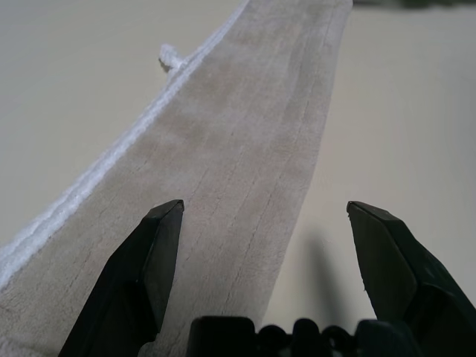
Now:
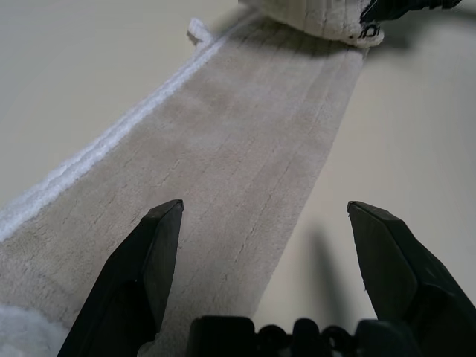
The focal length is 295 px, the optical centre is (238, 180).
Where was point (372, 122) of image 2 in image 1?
[354, 137]
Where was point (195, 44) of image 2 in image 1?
[166, 71]
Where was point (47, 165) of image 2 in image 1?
[19, 225]
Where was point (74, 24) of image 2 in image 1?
[40, 64]
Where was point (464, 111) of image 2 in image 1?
[446, 115]
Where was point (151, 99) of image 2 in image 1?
[123, 138]
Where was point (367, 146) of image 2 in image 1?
[350, 165]
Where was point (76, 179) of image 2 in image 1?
[50, 238]
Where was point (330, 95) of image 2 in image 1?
[308, 113]
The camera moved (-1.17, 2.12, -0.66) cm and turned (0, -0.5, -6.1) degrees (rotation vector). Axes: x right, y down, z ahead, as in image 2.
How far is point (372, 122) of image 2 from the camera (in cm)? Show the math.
In image 1: (354, 137)
Lens distortion: small
Corrected for the turn = (354, 137) rotated by (0, 0.5, 6.1) degrees = (361, 150)
Shift in y = 150 - 122 = 28 px
Pixels from centre = 150 - 180 = -30 px
Depth = (focal length * move down - pixels from centre * move ahead) / shift = (295 * 2.12 - (-30) * (-0.66)) / 28 = (625.4 - 19.8) / 28 = 605.6 / 28 = 21.6 cm
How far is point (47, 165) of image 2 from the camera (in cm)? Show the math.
In image 1: (19, 225)
Lens distortion: small
Corrected for the turn = (19, 225) rotated by (0, 0.5, 6.1) degrees = (19, 201)
Shift in y = 201 - 165 = 36 px
Pixels from centre = 201 - 180 = 21 px
Depth = (focal length * move down - pixels from centre * move ahead) / shift = (295 * 2.12 - 21 * (-0.66)) / 36 = (625.4 - (-13.86)) / 36 = 639.26 / 36 = 17.8 cm
